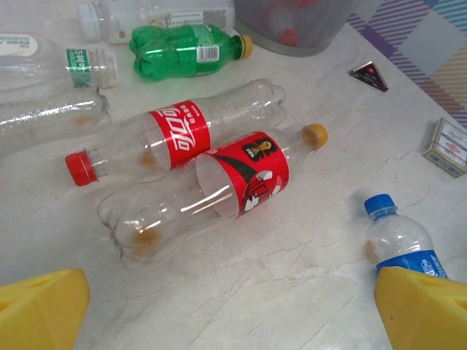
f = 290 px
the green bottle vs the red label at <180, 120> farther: The green bottle.
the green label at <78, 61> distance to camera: 12 inches.
